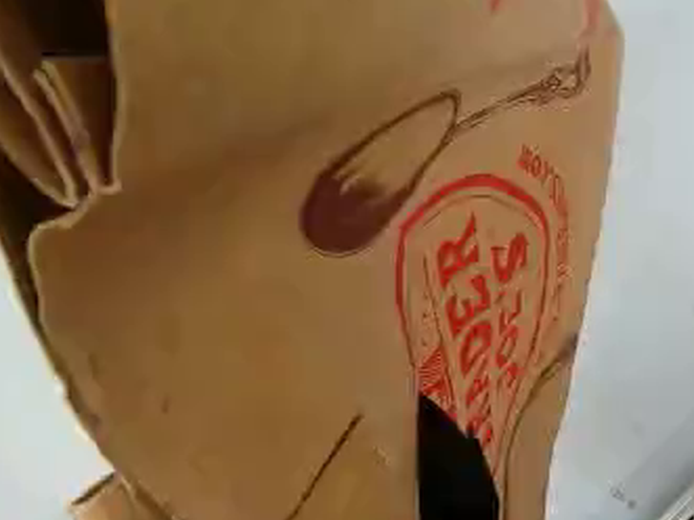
[request] How much distance separates the camera from the surface at (682, 386) (millimeters)? A rough figure will do. Don't use digits.
[reply] Six hundred forty-six millimetres
[request] What is the depth separation between the surface at (663, 244) and the surface at (7, 506), the farther of the two (millimeters)? A rough figure will do. Don't use digits.
[reply] Three hundred ninety-six millimetres
[request] Depth-wise, the surface at (428, 456) or the surface at (602, 340): which comes first?
[reply] The surface at (428, 456)
[request] Estimate depth: the surface at (690, 351). Answer in millimeters. A rough figure will do. Don't use digits.
[reply] Six hundred forty-two millimetres
[request] From this vantage point, how far off is the surface at (630, 137) (millimeters)? A rough figure will do. Don't use digits.
[reply] Six hundred fifty-seven millimetres
[request] Roughly how far is the surface at (7, 506) from the surface at (690, 351) in the actual scene (millimeters)? A rough figure will do. Don't use digits.
[reply] One thousand two hundred ninety-five millimetres
[request] In three-dimensional space, how far apart are the surface at (428, 456) and the surface at (682, 386) (millimeters)? A rough figure will do. Don't use digits.
[reply] Six hundred eighty-two millimetres
